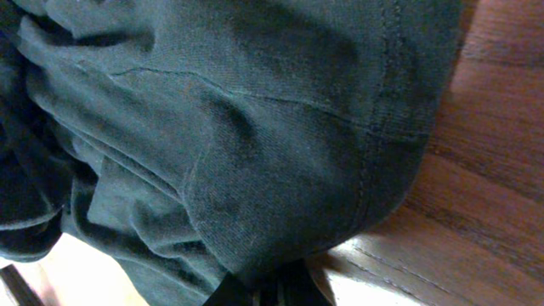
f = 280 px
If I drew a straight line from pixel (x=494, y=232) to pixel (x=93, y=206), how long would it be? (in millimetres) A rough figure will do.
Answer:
~159 millimeters
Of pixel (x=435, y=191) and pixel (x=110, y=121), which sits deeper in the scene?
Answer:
pixel (x=110, y=121)
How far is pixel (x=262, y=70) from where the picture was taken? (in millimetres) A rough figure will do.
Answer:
~70 millimeters
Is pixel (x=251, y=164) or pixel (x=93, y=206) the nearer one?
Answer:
pixel (x=251, y=164)
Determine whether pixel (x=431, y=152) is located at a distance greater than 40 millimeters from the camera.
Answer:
yes
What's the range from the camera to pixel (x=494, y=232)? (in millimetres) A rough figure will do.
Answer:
~59 millimeters
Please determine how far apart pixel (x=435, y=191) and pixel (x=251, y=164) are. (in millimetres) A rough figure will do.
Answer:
~46 millimeters
